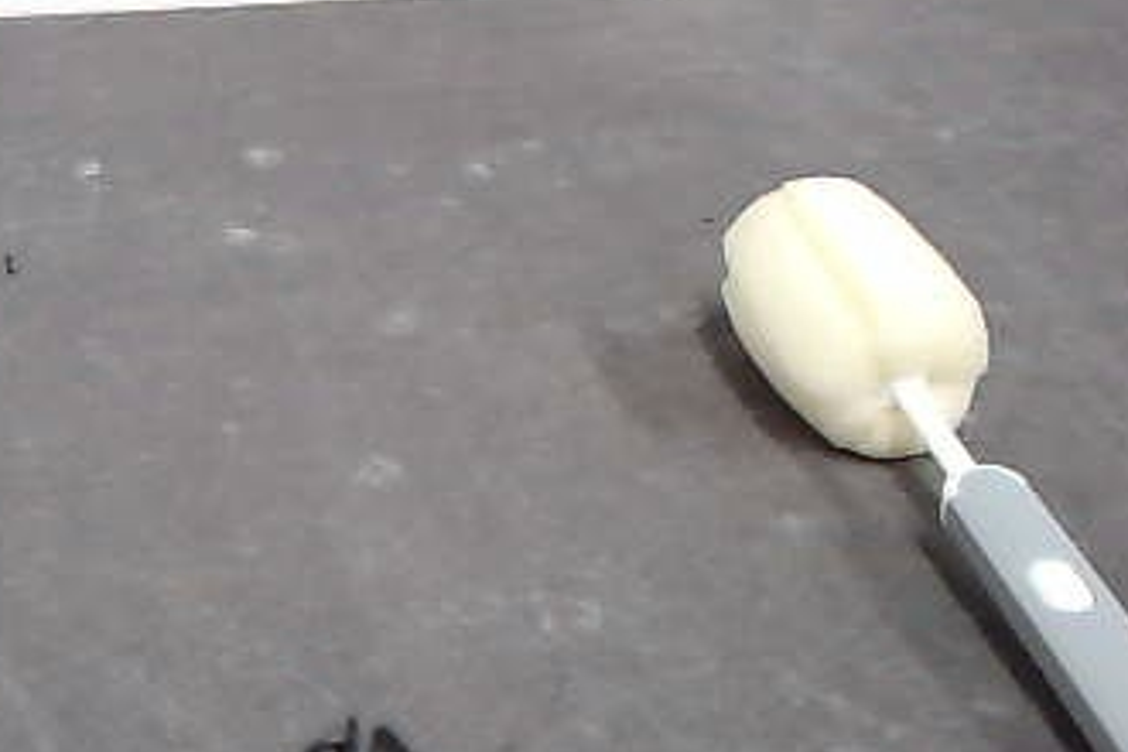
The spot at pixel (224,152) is 0 inches above the table.
